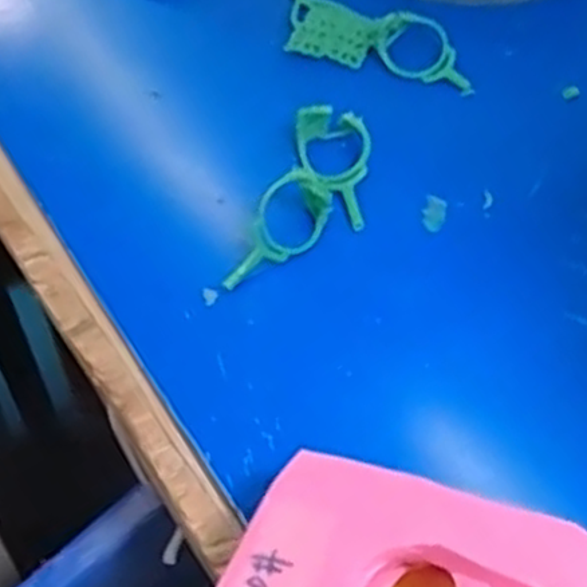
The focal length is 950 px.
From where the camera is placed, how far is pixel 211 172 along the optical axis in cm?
29.6

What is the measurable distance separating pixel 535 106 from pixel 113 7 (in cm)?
15.1

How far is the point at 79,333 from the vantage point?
26.0 centimetres

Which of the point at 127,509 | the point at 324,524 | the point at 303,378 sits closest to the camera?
the point at 324,524

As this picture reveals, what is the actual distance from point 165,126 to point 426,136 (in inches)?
3.29

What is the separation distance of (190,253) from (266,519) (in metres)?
0.102

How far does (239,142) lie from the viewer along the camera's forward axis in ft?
0.995

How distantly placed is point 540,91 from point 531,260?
0.074m

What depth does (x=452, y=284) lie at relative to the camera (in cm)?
27.3

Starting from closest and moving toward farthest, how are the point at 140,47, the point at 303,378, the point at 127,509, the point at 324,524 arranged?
the point at 324,524, the point at 303,378, the point at 127,509, the point at 140,47

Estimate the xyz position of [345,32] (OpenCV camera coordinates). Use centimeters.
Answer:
(1.8, -8.9, 33.2)

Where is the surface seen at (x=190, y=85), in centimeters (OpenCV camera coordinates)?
(-3.4, -6.9, 31.9)

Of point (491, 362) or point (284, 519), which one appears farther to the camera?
point (491, 362)

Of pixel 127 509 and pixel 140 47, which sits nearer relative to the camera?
pixel 127 509

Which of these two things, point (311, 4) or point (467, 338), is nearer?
point (467, 338)

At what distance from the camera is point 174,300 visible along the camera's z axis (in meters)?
0.266

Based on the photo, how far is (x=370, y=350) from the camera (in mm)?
257

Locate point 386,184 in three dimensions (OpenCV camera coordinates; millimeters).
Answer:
(28, -33, 291)

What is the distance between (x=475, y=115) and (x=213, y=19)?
9.9 centimetres

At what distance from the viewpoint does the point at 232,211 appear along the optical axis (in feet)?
0.936

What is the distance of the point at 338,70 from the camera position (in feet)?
1.063

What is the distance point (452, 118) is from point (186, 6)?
0.104 meters

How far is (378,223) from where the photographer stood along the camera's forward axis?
28.2 cm
